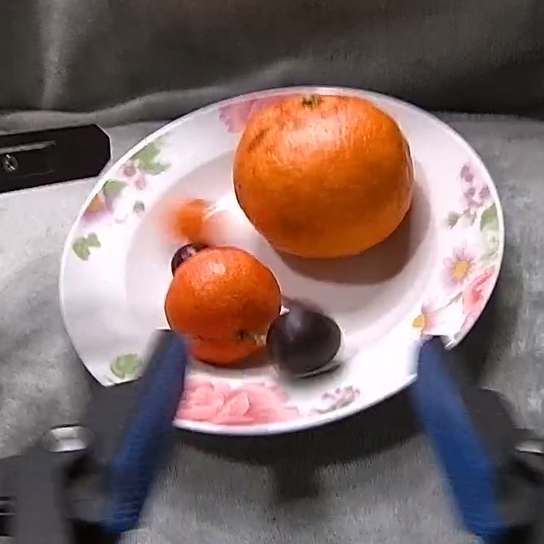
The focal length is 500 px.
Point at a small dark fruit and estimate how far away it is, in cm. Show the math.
Location: (304, 339)
Edge pixels: (279, 366), (327, 315)
Size in pixels = √((327 − 279)² + (366 − 315)²) = 70 px
Real size ≈ 2.2 cm
Depth = focal length × real size ÷ size in pixels = 500 × 2.2 ÷ 70 = 15.7 cm
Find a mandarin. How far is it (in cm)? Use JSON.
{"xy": [323, 175], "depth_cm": 17.1}
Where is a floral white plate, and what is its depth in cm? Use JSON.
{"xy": [426, 280], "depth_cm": 17.7}
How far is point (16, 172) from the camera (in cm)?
13.3
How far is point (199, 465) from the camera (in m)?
0.152
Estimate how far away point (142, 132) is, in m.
0.309
